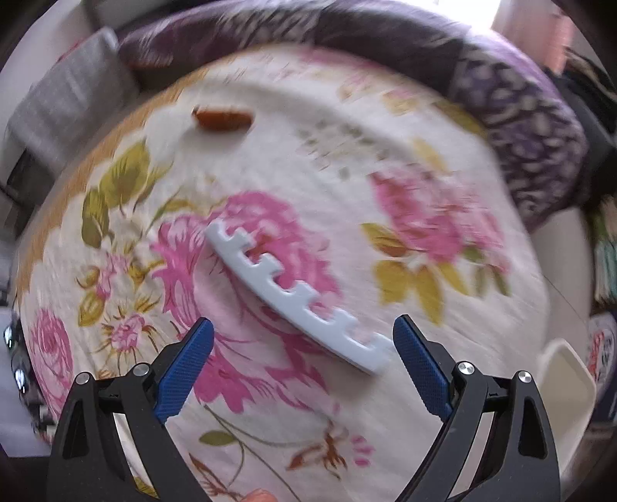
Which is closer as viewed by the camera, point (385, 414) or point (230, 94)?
point (385, 414)

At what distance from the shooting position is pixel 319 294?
14.8 centimetres

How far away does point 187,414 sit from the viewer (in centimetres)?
12.0

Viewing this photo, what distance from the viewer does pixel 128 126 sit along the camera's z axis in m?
0.247

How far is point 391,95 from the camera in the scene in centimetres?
22.1

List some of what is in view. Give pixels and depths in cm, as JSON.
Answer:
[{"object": "notched white strip", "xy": [293, 297], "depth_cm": 13.6}, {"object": "flowered bed", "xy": [386, 162], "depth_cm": 18.3}]

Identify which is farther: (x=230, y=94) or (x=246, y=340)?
(x=230, y=94)

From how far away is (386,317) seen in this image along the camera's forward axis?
0.140 meters

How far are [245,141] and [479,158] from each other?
0.825 feet

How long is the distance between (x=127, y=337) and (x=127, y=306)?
0.083 feet

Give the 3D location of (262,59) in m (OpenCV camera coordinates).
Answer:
(-0.065, -0.309, 0.274)

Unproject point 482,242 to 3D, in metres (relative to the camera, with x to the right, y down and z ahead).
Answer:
(0.147, -0.011, 0.155)

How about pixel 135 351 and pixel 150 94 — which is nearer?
pixel 135 351

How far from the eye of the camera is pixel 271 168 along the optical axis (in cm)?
18.8

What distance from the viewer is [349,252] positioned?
158 mm

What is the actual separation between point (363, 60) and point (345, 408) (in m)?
0.438

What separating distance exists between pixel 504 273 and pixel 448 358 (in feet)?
0.431

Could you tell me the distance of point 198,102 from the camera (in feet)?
0.793
